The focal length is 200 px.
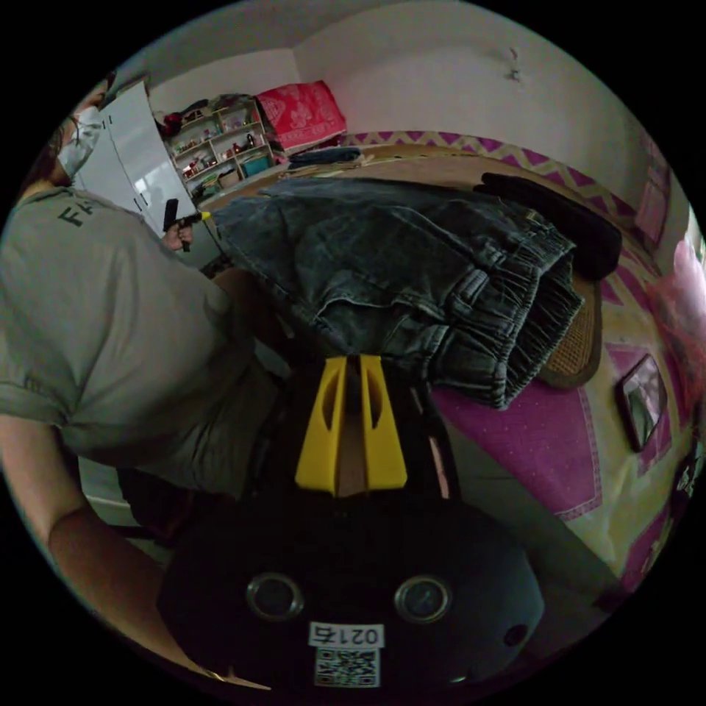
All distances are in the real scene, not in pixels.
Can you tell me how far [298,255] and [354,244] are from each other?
10.9cm

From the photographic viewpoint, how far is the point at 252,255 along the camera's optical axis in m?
0.441

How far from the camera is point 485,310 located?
0.208 metres

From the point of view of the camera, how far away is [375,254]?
0.997 ft

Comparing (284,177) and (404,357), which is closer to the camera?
(404,357)

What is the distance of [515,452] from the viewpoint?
16.9 cm

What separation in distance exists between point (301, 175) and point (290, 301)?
94.7 centimetres

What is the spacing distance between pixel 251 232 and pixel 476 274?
61.6 centimetres

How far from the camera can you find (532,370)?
182 mm

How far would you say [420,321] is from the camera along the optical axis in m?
0.239

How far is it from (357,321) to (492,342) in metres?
0.164

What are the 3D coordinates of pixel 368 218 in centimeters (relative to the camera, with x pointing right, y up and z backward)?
(2.6, 26.1, -34.1)

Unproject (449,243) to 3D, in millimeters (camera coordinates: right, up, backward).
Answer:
(141, 169, -262)

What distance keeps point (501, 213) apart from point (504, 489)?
1.700ft

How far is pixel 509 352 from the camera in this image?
0.183m

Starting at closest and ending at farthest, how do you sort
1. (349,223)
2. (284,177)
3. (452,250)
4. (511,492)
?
(511,492) < (452,250) < (349,223) < (284,177)

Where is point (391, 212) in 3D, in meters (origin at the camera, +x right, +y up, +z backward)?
(0.067, 0.263, -0.321)

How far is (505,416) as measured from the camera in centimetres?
18.9

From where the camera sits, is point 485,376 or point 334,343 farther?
point 334,343

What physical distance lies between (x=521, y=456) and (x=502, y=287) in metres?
0.197

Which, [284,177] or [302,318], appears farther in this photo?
[284,177]

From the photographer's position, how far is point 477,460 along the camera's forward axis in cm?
18.8

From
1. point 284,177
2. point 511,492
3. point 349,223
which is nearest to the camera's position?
point 511,492
